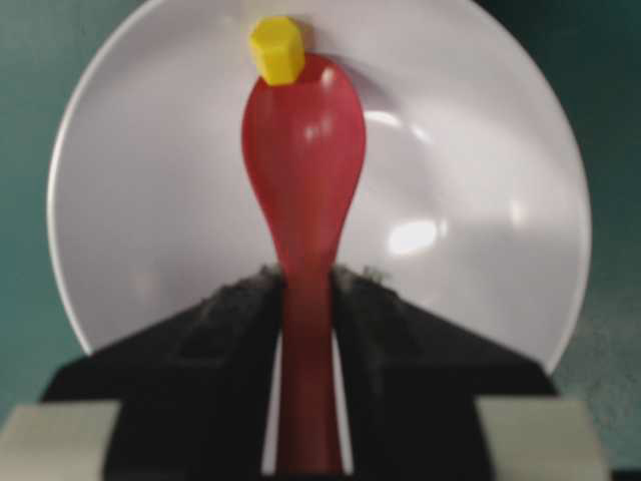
- I need the actual distance from the spot at pixel (x=428, y=245) to the spot at pixel (x=311, y=135), not the on-screen one. (in centimeters)
- Roughly 8 cm in a straight line.
- Depth to the spot at pixel (x=625, y=191), please. (in centimeters)
- Looks like 23 cm.
- Distance of the spot at pixel (x=62, y=18) from the lens? (in centimeters)
- I'd say 24 cm.
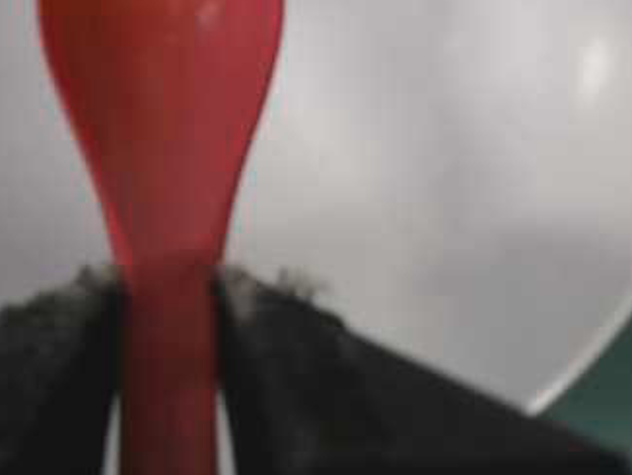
- I need the actual distance from the spot at pixel (x=574, y=178) to the spot at pixel (x=80, y=168), not the on-screen one. (in centimeters)
- Roughly 10 cm in a straight line.
- Depth to the spot at pixel (x=574, y=178), please. (in centimeters)
- Looks like 22 cm.
- Distance of the spot at pixel (x=253, y=254) from the lens? (in centimeters)
- I'd say 26 cm.
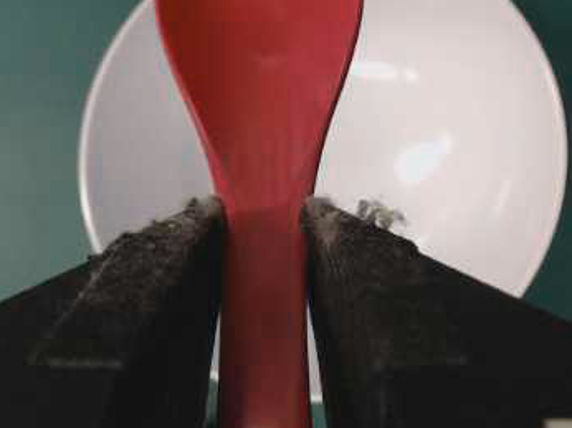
- I need the actual distance from the spot at pixel (x=538, y=66) to the spot at pixel (x=35, y=177), not the on-screen one. (in centimeters)
- Roughly 20 cm in a straight line.
- Depth to the spot at pixel (x=503, y=245), please. (in centimeters)
- Looks like 35 cm.
- Distance of the spot at pixel (x=271, y=400) from the lens? (in centimeters)
- I'd say 16 cm.
